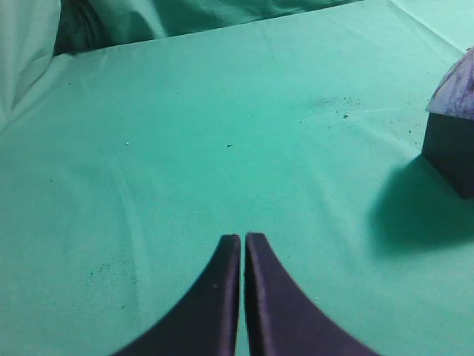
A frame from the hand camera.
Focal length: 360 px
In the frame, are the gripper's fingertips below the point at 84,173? Yes.
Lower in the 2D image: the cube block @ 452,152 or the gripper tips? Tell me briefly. In the 2D image, the gripper tips appear lower than the cube block @ 452,152.
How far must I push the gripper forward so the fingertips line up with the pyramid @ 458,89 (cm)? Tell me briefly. Looking down the gripper's axis, the fingertips are behind the pyramid @ 458,89 by 16.6 centimetres.
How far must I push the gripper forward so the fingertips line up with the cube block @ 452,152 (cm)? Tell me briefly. Looking down the gripper's axis, the fingertips are behind the cube block @ 452,152 by 17.5 centimetres.
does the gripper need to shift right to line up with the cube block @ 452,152 Yes
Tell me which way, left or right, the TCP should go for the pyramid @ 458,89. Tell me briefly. With respect to the fingers, the pyramid @ 458,89 is located on the right.
